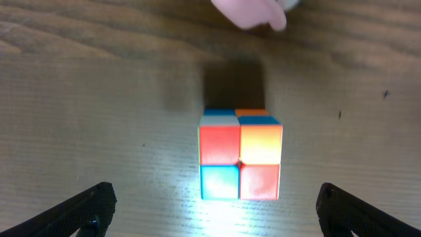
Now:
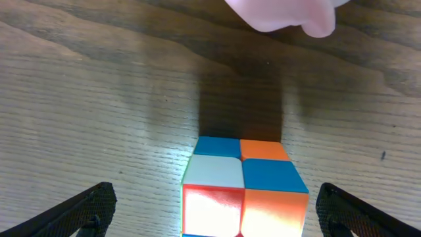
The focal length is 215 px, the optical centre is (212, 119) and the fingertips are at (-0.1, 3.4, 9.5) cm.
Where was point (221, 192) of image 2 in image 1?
[225, 130]
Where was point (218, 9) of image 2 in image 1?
[214, 18]
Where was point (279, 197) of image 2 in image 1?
[263, 129]
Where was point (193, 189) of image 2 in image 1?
[206, 130]
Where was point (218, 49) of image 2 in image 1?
[214, 45]
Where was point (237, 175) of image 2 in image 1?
[235, 121]
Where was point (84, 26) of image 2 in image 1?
[117, 34]
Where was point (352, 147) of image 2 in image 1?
[316, 110]
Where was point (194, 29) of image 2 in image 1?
[197, 32]
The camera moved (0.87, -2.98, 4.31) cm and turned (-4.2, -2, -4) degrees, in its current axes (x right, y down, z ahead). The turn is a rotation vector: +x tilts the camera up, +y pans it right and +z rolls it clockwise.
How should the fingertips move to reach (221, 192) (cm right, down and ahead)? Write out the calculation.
Match in image 1: (225, 130)
Lens distortion: small
With the camera's turn undone = (225, 130) rotated by (4.2, 2, 4) degrees = (232, 115)
Shift in y = 115 - 192 = -77 px
Pixels from centre = 115 - 119 = -4 px
Depth = (focal length * move down - pixels from centre * move ahead) / shift = (215 * (-2.98) - (-4) * 4.31) / (-77) = (-640.7 - (-17.24)) / (-77) = -623.46 / (-77) = 8.1 cm
Right of the camera = (x - centre x) * depth / focal length = (221 - 212) * 8.1 / 215 = 0.3 cm
Down from the camera = (y - centre y) * depth / focal length = (192 - 119) * 8.1 / 215 = 2.8 cm
From the fingertips = (right, down, depth) - fingertips = (0.3, 2.8, 8.1) - (-0.1, 3.4, 9.5) = (0.4, -0.6, -1.4) cm
Between the fingers? maybe
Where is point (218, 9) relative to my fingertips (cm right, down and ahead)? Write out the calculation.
Match in image 1: (214, 18)
Lens distortion: small, but the shift is too small to rely on once the turn is undone
Depth by eye: about 11.0 cm
Right of the camera = (x - centre x) * depth / focal length = (218 - 212) * 11.0 / 215 = 0.3 cm
Down from the camera = (y - centre y) * depth / focal length = (9 - 119) * 11.0 / 215 = -5.6 cm
From the fingertips = (right, down, depth) - fingertips = (0.3, -5.6, 11.0) - (-0.1, 3.4, 9.5) = (0.4, -9.0, 1.5) cm
Between the fingers? no
